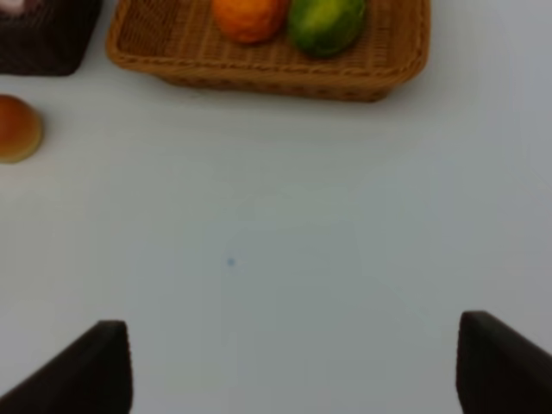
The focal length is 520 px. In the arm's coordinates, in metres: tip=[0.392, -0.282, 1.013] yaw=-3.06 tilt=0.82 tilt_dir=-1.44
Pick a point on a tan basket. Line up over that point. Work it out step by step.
Tan basket: at (268, 70)
Spot straight below the gripper: below the picture
Offset right in the picture ≈ -0.022 m
Offset up in the picture ≈ 0.274 m
Picture right, in the arm's axes = (cos(yaw), sin(yaw)) = (cos(-3.06), sin(-3.06)) = (-0.997, -0.082)
Picture up, in the arm's axes = (-sin(yaw), cos(yaw)) = (0.082, -0.997)
Move = offset right * picture right + offset up * picture up = -0.022 * (-0.997, -0.082) + 0.274 * (0.082, -0.997) = (0.044, -0.271) m
New position = tip + move = (0.392, -0.282) + (0.044, -0.271) = (0.436, -0.553) m
Distance to move = sqrt(0.044^2 + (-0.271)^2) = 0.275 m
Already lined up (within 0.02 m)? 0.275 >= 0.02, so no
